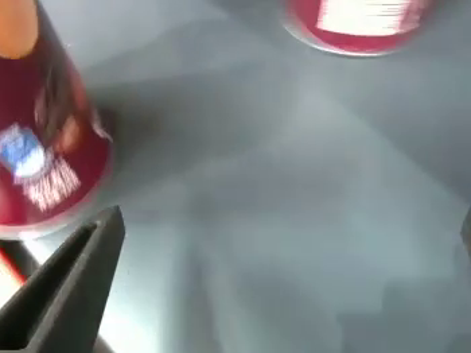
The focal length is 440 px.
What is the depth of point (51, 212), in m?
0.16
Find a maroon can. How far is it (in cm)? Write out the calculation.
Pixel: (346, 23)
Opposite edges: (290, 25), (419, 25)
Span in pixels = 419 − 290 = 129 px
Actual span ≈ 5.9 cm
Depth = focal length × actual span / span in pixels = 440 × 5.9 / 129 = 20.1 cm
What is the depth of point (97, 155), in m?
0.16
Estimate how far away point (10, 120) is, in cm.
12.0
